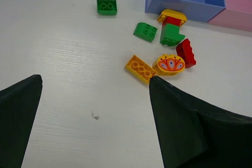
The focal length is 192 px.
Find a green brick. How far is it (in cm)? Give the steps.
Location: (106, 6)
Endpoints: (96, 7), (116, 7)
Size in the image = 116 - 96 = 20 px
Physical size ≈ 4.7 cm
Depth = focal length × physical size / size in the image = 192 × 4.7 / 20 = 45.1 cm
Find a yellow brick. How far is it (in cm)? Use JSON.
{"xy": [141, 68], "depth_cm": 41.2}
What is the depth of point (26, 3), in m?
0.45
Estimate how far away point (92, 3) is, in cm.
46.9
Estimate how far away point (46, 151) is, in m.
0.35
